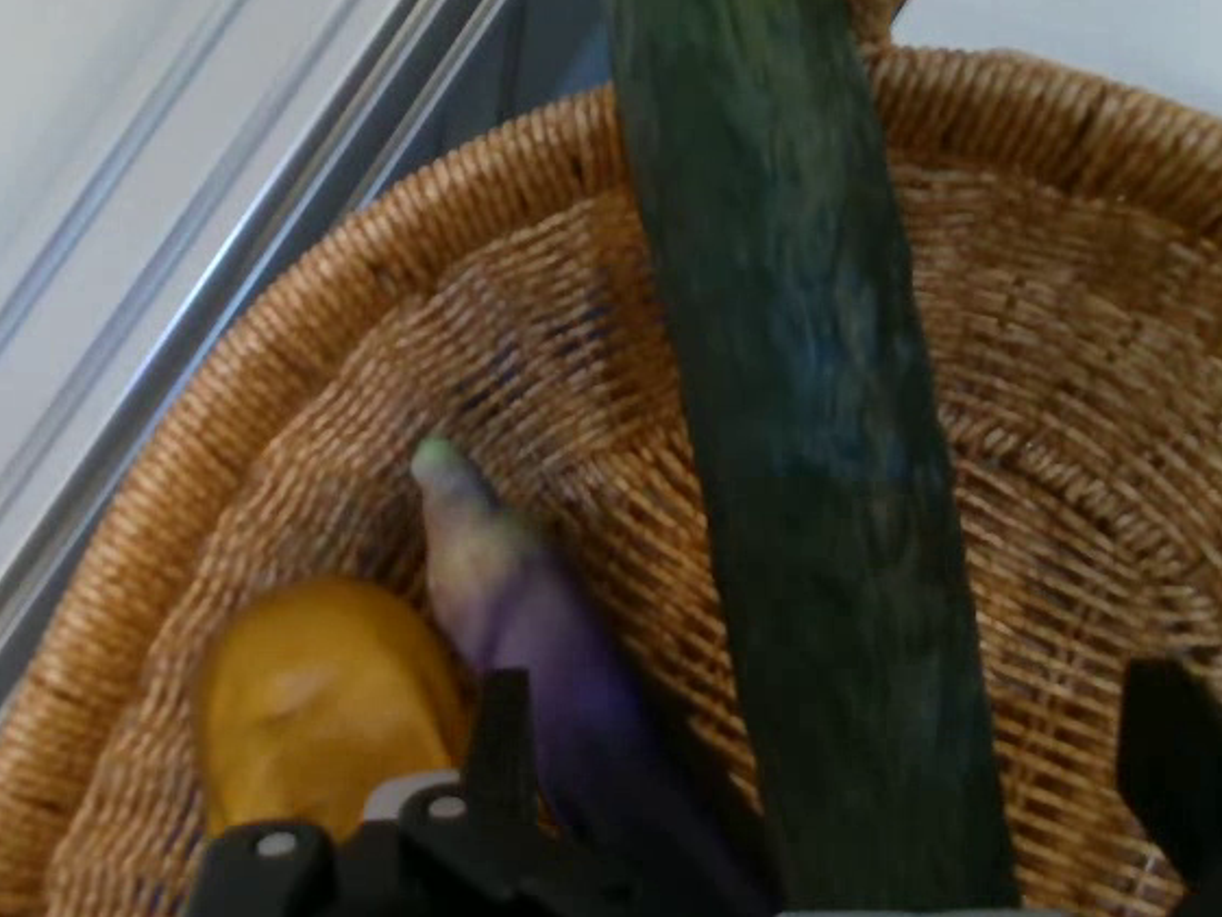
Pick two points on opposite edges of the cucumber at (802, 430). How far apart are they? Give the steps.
Real size ≈ 3.5 cm
Endpoints: (695, 453), (932, 404)
Size in the image = √((932 - 695)² + (453 - 404)²) = 242 px
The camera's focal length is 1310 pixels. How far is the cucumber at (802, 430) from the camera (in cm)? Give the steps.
Distance = focal length · real size / size in the image = 1310 · 3.5 / 242 = 18.9 cm
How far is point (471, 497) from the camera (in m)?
0.265
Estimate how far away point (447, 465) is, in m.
0.267
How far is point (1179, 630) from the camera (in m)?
0.263
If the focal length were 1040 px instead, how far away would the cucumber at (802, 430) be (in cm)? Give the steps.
Distance = focal length · real size / size in the image = 1040 · 3.5 / 242 = 15.0 cm
